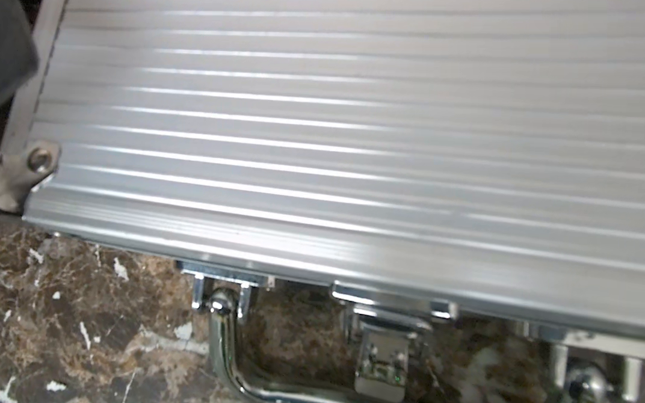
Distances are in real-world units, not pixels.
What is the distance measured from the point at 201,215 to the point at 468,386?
97 mm

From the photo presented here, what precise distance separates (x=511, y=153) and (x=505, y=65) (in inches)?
0.76

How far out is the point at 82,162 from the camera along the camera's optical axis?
0.309 feet

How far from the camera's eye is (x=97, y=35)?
4.06 inches

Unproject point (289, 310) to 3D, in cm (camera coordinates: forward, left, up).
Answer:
(14.1, 1.2, -3.6)

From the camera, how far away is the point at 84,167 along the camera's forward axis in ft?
0.308

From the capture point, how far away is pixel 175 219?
0.090 meters

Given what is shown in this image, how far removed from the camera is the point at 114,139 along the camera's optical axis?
0.095m

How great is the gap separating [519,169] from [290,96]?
5.2cm

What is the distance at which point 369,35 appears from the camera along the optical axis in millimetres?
100

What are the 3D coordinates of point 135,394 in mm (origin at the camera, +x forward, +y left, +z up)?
(141, 70, -67)

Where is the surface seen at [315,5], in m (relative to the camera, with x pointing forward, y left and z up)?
(0.103, 0.002, 0.046)

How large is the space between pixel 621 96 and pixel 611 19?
17 millimetres

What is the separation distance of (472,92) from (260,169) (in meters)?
0.050

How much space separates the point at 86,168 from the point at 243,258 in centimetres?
4.6

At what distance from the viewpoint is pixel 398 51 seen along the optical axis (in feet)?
0.323

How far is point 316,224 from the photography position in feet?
0.293

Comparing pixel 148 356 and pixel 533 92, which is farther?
pixel 148 356

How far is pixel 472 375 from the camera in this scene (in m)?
0.131

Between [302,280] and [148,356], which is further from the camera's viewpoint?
[148,356]
